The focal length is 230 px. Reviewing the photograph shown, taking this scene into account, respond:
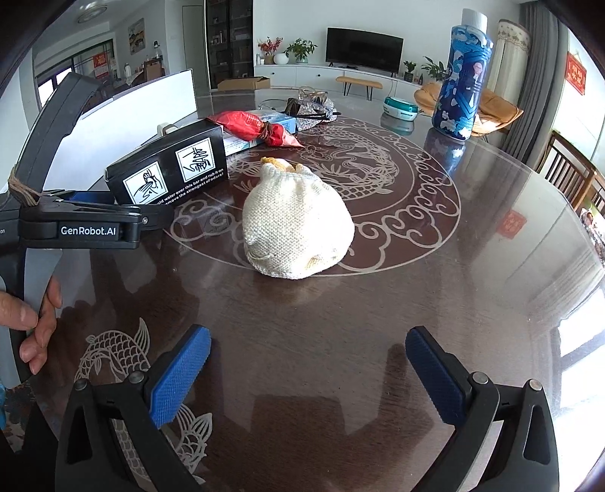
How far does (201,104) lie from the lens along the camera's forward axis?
42.8 centimetres

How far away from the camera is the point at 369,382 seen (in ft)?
0.336

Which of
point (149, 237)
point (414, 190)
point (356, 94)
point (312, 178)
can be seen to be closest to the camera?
point (312, 178)

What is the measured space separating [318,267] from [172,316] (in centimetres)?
9.2

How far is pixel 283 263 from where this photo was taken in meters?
0.118

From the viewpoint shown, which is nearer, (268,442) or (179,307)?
(268,442)

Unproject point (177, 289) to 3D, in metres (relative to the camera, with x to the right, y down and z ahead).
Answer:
(-0.082, 0.019, 0.130)

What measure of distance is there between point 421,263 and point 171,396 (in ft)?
0.534

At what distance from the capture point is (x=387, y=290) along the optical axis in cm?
13.6

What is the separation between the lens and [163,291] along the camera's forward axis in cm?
12.8

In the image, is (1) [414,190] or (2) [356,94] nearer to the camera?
(1) [414,190]

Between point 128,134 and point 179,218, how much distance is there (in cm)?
24.3

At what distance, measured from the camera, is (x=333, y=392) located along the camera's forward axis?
99 mm

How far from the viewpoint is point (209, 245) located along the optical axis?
0.153 m

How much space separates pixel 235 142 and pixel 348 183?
133 millimetres

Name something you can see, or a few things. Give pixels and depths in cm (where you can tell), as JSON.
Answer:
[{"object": "crinkled foil bag", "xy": [307, 123], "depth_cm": 28.4}, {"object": "round dark table", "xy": [340, 322], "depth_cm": 12.3}, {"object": "tall blue bottle", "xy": [461, 80]}, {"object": "teal jar", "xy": [401, 104], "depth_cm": 34.7}]

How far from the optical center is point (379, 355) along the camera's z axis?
11.1cm

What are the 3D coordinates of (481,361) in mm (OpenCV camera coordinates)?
(108, 63, 104)
